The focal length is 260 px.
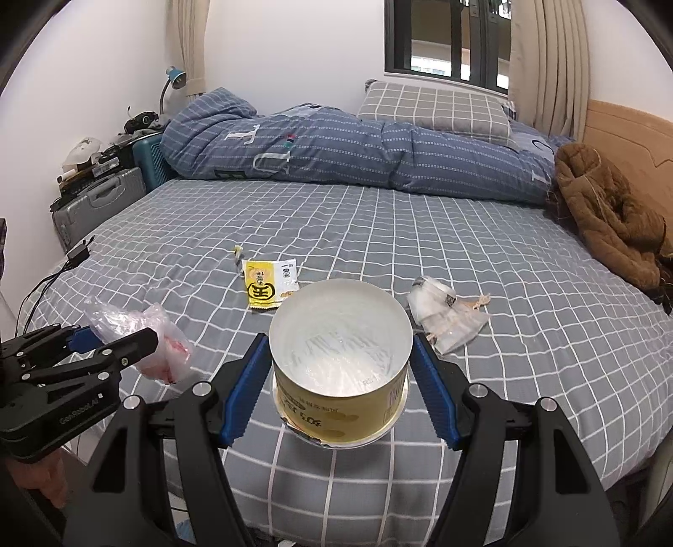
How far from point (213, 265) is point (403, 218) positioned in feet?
1.472

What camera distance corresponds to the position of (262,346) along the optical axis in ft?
0.327

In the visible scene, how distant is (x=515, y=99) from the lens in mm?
843

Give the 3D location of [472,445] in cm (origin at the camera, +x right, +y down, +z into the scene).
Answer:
(3.2, 4.3, 4.8)

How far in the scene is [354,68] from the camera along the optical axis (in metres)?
0.951

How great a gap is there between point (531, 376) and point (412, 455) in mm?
185

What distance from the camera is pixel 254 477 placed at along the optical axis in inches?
6.37

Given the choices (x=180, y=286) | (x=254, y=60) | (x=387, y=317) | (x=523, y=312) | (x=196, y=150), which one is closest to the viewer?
(x=387, y=317)

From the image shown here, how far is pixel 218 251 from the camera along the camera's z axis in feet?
1.504

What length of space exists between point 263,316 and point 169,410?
0.904 ft

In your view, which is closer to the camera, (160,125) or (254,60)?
(160,125)

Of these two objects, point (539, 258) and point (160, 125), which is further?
point (160, 125)

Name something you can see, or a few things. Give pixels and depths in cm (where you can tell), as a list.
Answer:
- yellow paper cup [341, 362]: 10.0 cm
- clear plastic wrapper [446, 316]

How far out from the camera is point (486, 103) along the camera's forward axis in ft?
2.524

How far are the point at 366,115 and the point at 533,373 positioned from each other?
38.03 inches

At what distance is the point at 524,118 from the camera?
0.860m

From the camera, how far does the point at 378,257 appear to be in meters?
0.453

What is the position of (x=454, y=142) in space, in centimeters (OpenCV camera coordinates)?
(35.6, -42.1, 69.9)
